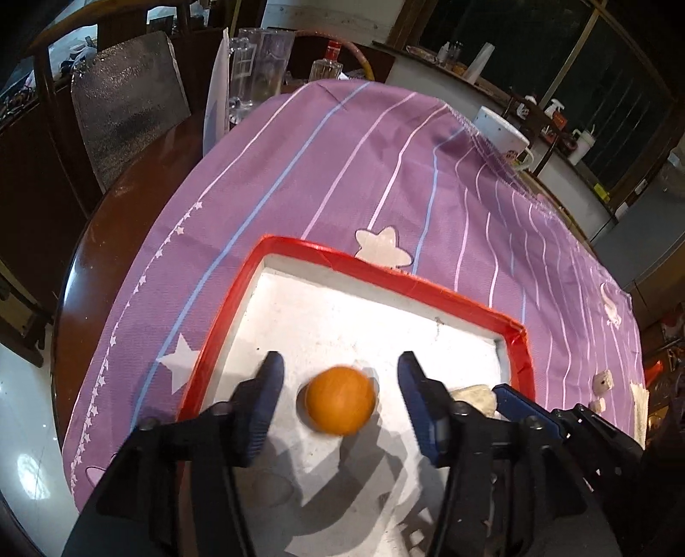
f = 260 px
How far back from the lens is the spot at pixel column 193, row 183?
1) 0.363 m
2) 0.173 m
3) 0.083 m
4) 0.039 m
2)
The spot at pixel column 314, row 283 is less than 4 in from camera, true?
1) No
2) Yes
1)
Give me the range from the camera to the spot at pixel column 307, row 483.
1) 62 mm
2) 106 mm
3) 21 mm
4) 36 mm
2)
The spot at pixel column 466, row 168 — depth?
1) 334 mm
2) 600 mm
1)
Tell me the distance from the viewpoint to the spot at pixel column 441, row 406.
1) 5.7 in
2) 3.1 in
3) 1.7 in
2)
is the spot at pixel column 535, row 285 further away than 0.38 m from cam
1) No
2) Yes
1)
